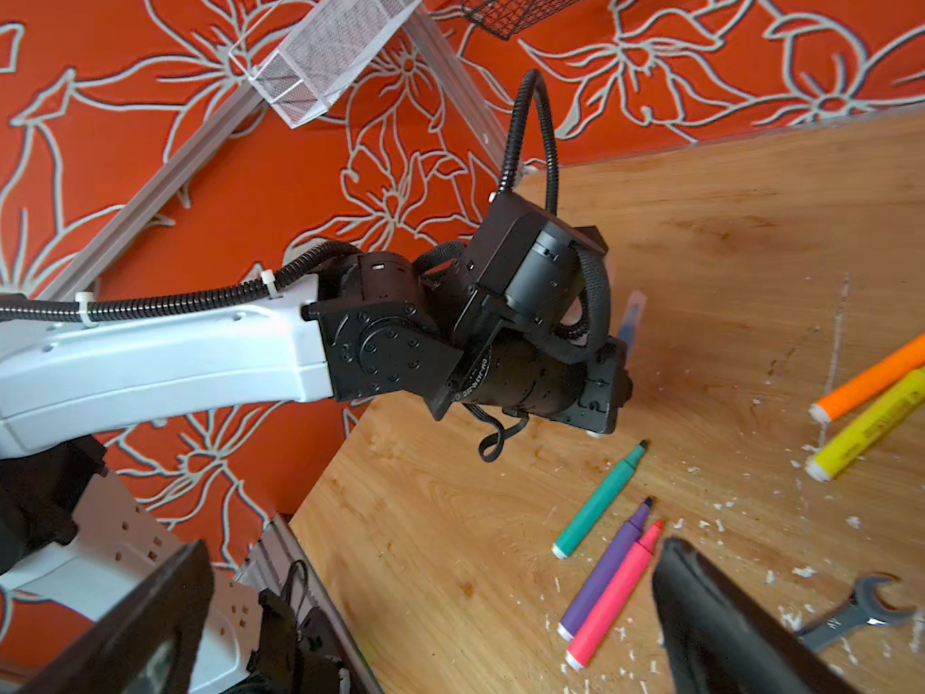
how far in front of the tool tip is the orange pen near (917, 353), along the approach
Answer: roughly 0.212m
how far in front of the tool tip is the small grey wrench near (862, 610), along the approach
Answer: roughly 0.105m
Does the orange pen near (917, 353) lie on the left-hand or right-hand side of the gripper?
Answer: right
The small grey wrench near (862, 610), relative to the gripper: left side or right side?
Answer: right
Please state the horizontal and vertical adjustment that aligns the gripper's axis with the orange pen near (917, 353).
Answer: right by 0.346m, down by 0.093m
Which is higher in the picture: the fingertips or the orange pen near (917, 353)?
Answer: the orange pen near (917, 353)
